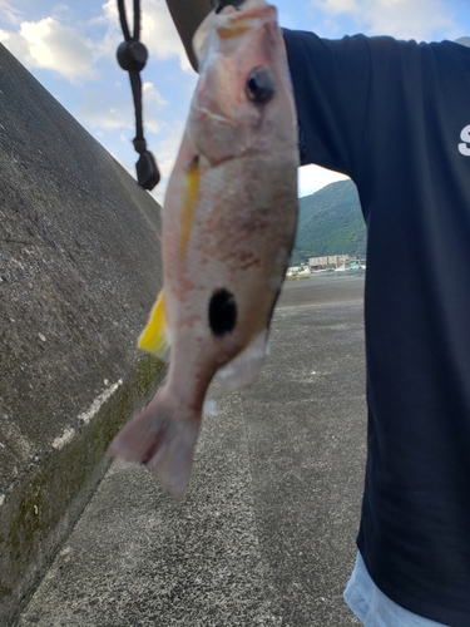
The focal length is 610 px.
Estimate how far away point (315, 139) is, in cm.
78.8
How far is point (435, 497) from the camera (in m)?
0.749
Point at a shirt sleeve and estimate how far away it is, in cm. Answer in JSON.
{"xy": [330, 97], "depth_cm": 78.2}
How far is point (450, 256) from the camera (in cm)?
76.8
